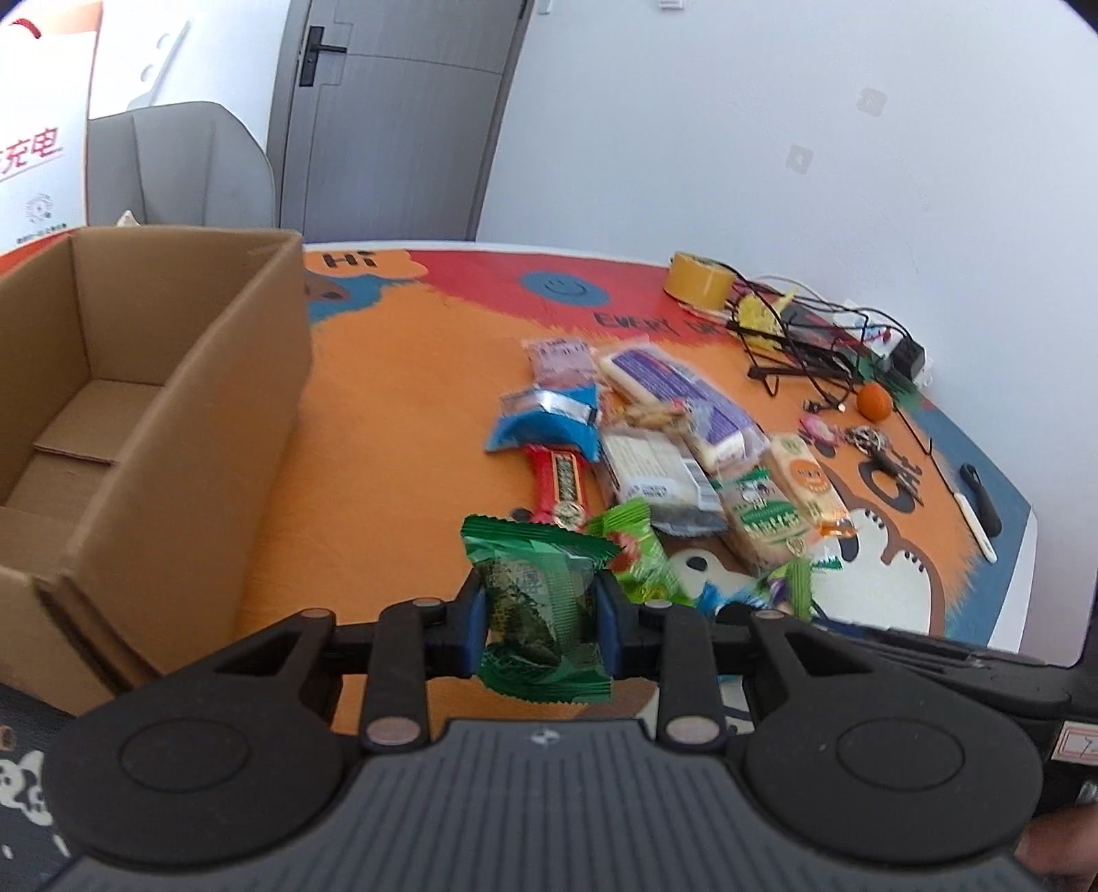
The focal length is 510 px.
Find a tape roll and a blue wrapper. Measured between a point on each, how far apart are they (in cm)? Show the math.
Tape roll: pixel (699, 283), depth ≈ 56.0 cm
Blue wrapper: pixel (543, 416), depth ≈ 26.3 cm
Offset across the image ≈ 26.2 cm
Depth offset = 56.0 - 26.3 = 29.7 cm
Distance = √(offset across the image² + depth offset²) = √(26.2² + 29.7²) = 39.6 cm
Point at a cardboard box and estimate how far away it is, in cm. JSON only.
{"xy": [158, 351], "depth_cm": 22.4}
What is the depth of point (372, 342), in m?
0.341
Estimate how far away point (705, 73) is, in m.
0.886
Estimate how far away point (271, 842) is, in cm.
3.6
